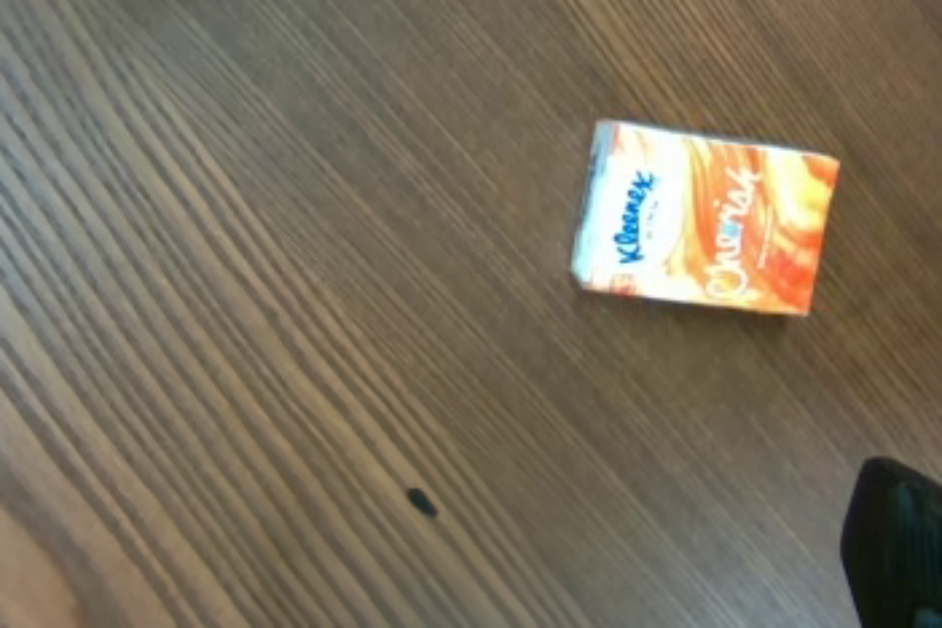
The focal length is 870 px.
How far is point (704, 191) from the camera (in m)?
0.263
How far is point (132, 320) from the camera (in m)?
0.280
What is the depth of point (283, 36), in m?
0.279
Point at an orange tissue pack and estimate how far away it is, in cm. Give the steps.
Location: (707, 207)
Edges: (587, 202), (822, 240)
Apparent span = √((822 − 587)² + (240 − 202)²) = 238 px
True span ≈ 7.3 cm
Depth = focal length × true span / apparent span = 870 × 7.3 / 238 = 26.7 cm
